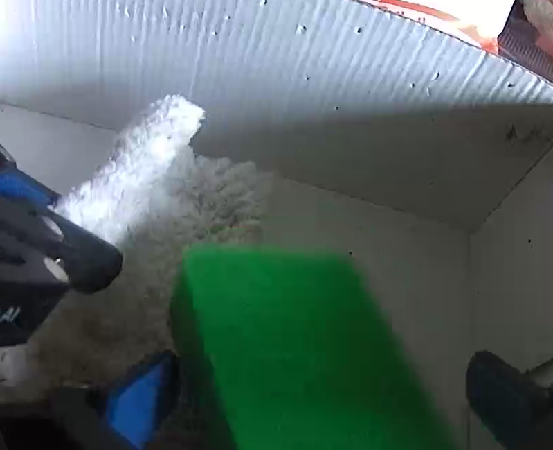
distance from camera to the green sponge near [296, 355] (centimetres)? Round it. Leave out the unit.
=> 13
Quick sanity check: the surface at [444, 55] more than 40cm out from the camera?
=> No
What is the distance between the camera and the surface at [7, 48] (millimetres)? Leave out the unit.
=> 218
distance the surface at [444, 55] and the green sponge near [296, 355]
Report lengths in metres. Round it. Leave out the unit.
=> 0.13
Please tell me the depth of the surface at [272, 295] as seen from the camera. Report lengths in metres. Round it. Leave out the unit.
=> 0.15
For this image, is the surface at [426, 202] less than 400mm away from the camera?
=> Yes
